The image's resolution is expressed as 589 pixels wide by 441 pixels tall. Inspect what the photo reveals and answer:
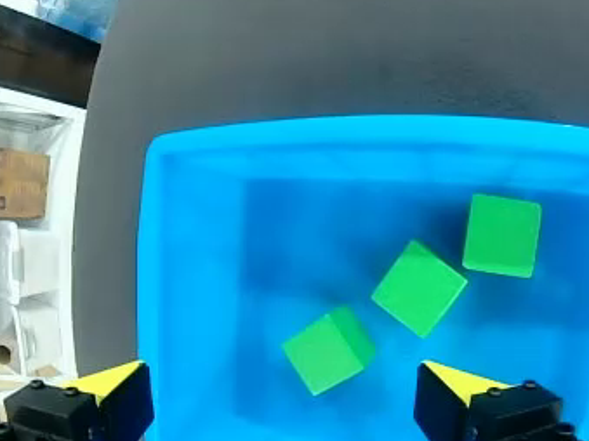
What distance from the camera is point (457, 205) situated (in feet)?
0.54

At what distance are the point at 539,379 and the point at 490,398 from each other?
0.360ft

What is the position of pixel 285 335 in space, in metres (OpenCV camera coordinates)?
(-0.005, 0.064, 0.197)

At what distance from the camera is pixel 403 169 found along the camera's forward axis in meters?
0.15

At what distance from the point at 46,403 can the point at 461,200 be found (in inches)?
7.00

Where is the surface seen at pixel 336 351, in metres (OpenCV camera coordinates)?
(0.018, 0.057, 0.152)

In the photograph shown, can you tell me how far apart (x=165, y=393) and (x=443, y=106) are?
19.9cm

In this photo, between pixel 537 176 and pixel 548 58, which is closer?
pixel 537 176

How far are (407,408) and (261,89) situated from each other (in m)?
0.20

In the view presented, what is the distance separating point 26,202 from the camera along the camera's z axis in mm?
1149

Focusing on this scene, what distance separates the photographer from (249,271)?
0.21m

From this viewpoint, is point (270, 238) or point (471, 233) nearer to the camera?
point (471, 233)

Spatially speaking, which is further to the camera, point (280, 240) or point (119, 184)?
point (119, 184)

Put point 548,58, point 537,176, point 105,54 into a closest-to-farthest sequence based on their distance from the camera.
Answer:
point 537,176 → point 548,58 → point 105,54

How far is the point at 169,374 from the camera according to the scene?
0.16m

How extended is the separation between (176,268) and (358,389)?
0.369 feet

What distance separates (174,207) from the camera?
0.533 feet

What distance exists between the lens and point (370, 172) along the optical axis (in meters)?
0.17

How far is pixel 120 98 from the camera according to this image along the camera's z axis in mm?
284

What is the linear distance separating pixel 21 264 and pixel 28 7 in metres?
1.20

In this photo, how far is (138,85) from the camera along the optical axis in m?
0.28

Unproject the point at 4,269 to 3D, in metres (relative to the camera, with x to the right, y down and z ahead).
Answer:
(-1.069, 0.165, 1.035)

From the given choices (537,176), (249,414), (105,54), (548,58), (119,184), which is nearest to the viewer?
(537,176)
